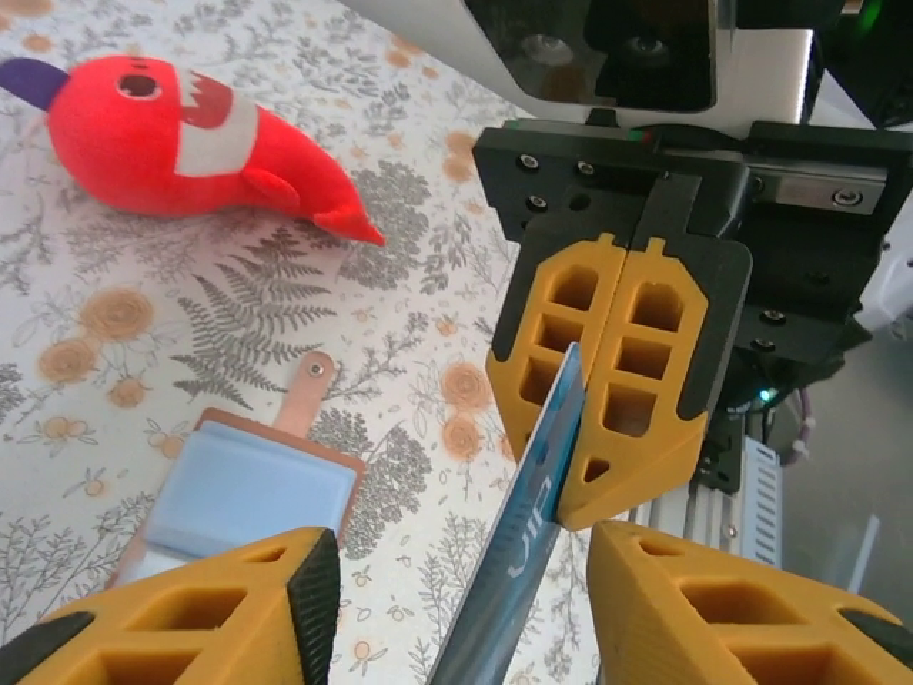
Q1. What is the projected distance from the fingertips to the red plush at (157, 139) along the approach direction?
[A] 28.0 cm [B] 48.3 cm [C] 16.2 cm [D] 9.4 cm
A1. [A] 28.0 cm

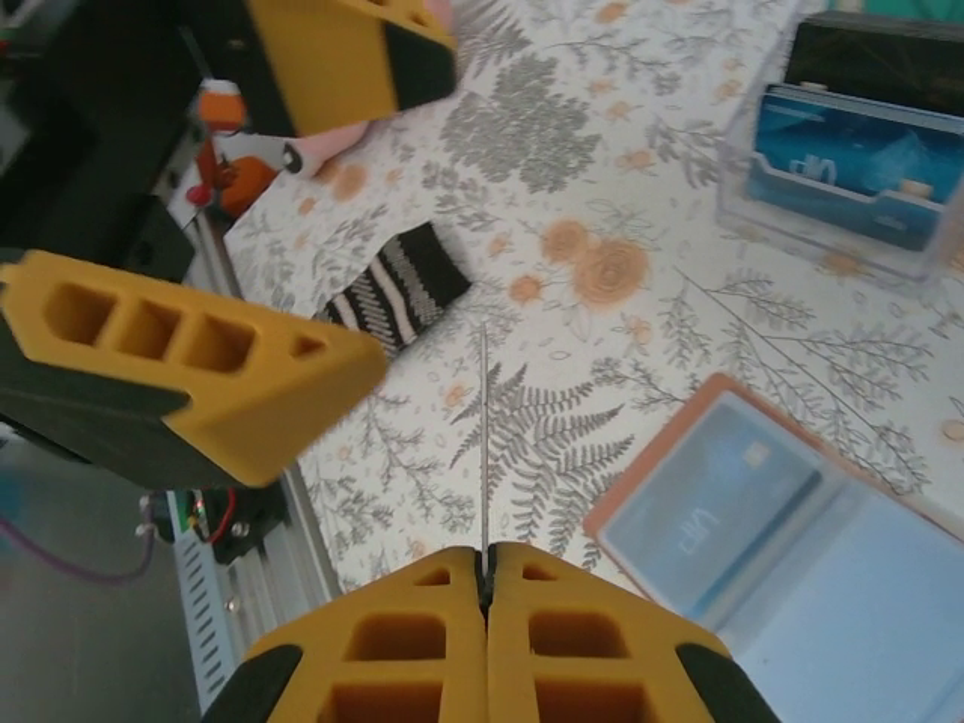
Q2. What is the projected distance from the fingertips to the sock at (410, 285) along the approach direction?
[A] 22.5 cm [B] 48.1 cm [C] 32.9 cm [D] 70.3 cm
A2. [C] 32.9 cm

